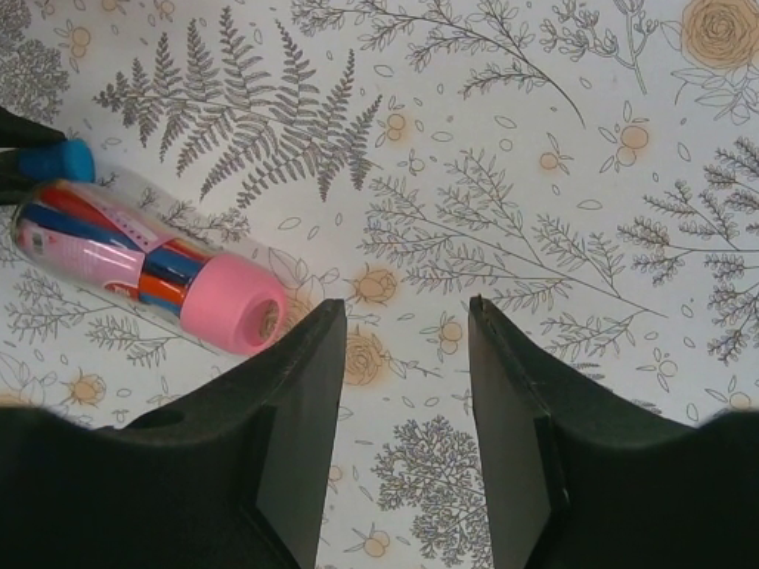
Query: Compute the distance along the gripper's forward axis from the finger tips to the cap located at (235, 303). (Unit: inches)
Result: About 2.7 inches
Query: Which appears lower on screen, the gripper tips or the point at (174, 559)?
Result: The point at (174, 559)
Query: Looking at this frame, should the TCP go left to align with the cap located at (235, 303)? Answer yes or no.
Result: Yes
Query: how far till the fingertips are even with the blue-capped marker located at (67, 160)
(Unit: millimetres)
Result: About 141 millimetres
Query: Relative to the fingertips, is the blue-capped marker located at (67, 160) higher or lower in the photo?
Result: Higher
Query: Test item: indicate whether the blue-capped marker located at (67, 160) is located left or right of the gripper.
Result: Left
